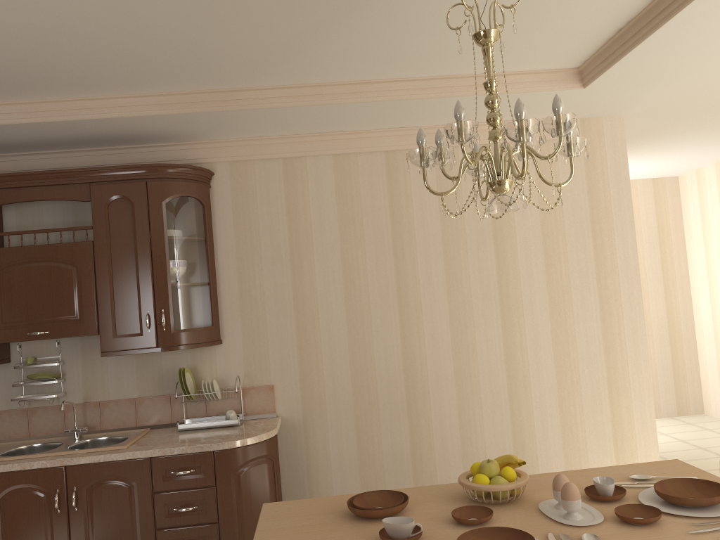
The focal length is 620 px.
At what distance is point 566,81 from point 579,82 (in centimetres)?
7

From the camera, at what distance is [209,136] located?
3.63 meters

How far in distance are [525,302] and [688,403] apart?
12.3 feet

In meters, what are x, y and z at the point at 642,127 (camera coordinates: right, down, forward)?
(1.95, -0.98, 4.31)

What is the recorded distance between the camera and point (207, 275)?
3.58 m

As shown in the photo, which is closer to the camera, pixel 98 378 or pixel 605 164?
pixel 98 378

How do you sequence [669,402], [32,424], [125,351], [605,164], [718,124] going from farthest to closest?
[669,402]
[718,124]
[605,164]
[32,424]
[125,351]

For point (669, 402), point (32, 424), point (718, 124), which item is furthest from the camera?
point (669, 402)

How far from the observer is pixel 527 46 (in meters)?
2.94

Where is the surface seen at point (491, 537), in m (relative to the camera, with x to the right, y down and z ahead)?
(0.36, 0.74, 1.72)

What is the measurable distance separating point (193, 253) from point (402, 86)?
57.7 inches

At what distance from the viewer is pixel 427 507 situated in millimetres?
2063

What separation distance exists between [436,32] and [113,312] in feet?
7.17

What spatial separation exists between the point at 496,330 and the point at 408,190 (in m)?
1.01

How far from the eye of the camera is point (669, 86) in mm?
3408

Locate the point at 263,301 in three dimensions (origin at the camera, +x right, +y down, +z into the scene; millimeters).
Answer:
(-577, 187, 3721)

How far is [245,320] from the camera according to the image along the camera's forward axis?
146 inches

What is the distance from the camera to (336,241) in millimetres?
3768

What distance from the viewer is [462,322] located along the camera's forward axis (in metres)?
3.80

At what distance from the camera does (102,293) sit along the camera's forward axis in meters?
3.36

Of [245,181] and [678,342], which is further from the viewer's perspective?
[678,342]

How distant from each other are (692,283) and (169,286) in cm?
546

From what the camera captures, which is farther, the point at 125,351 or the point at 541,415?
the point at 541,415
